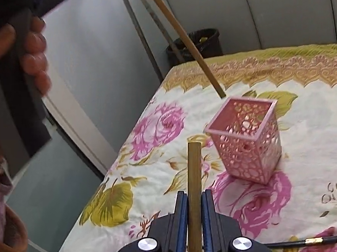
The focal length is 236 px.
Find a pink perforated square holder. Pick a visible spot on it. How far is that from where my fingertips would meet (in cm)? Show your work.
Where the fingertips would meet: pixel (196, 206), depth ≈ 12.9 cm
Pink perforated square holder: pixel (246, 139), depth ≈ 26.9 cm
Forward = object depth - fingertip depth = 26.9 - 12.9 = 14.0 cm
Right of the fingertips ≈ 5.8 cm
Down from the fingertips ≈ -3.9 cm
Straight-line distance = sqrt(forward^2 + right^2 + down^2) = sqrt(14.0^2 + 5.8^2 + (-3.9)^2) = 15.6 cm
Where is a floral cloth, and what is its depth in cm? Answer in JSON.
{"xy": [332, 133], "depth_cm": 34.0}
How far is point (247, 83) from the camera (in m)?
0.524
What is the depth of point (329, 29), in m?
0.904
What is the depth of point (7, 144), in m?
0.120
